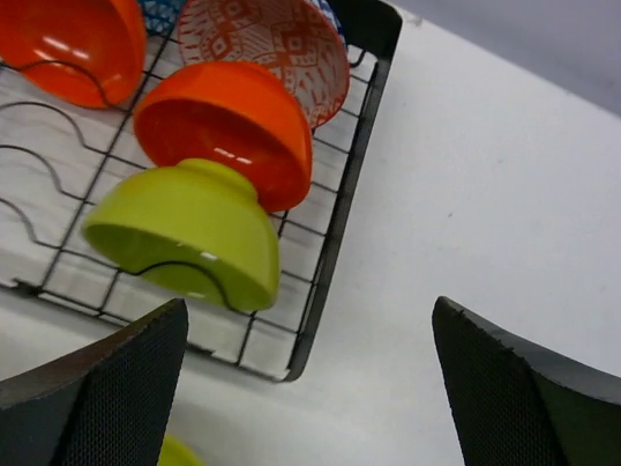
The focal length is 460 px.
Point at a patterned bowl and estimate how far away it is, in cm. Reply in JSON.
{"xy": [249, 16], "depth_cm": 31.0}
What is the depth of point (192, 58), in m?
0.307
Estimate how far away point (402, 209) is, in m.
0.368
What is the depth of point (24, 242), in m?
0.289
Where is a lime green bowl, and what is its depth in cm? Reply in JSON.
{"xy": [185, 226], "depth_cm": 20.8}
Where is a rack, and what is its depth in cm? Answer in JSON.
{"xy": [25, 158], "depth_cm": 30.3}
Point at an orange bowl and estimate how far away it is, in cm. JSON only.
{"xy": [65, 12], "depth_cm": 29.3}
